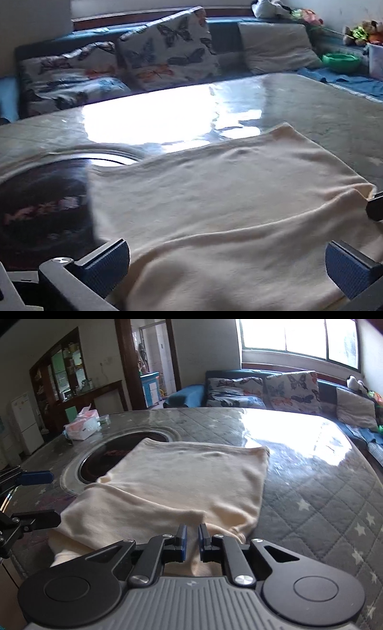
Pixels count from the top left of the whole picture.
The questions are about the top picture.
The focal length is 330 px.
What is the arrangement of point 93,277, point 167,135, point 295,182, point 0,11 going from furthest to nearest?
point 0,11
point 167,135
point 295,182
point 93,277

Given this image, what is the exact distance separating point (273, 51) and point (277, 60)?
0.11 metres

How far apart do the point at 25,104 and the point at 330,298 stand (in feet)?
6.05

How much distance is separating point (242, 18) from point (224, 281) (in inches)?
103.92

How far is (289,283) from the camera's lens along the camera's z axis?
21.2cm

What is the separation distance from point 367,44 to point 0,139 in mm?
2207

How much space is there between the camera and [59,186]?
1.240 ft

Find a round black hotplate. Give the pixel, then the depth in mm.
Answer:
[28, 211], 335 mm

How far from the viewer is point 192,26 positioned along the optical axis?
205.5 cm

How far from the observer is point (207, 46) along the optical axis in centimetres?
211.9

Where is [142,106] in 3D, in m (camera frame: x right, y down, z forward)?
(-0.095, -0.095, 0.620)

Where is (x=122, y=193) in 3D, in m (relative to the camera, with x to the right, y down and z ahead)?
(-0.075, 0.041, 0.350)

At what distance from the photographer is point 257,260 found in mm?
229

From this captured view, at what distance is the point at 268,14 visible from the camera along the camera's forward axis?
2.42 meters

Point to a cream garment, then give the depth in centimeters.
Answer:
(235, 220), 29.3 centimeters

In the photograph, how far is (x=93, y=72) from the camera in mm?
1873

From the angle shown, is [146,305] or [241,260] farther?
[241,260]

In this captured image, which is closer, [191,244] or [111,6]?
[191,244]

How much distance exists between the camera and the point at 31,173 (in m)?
0.41
